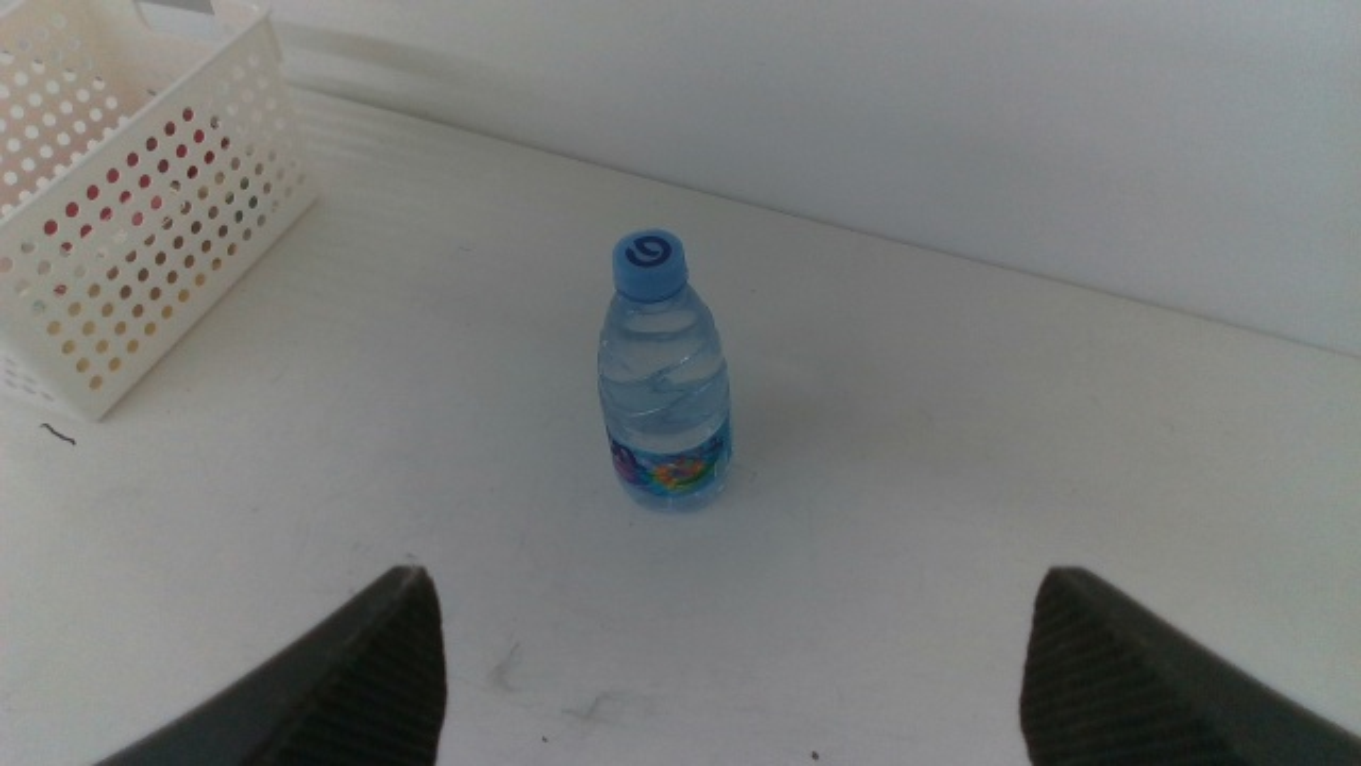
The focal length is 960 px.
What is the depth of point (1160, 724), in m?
0.09
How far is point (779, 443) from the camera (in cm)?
55.5
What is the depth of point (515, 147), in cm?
75.3
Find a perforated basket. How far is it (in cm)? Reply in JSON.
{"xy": [158, 188], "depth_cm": 57.0}
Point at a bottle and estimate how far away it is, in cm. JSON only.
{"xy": [664, 369], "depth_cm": 43.4}
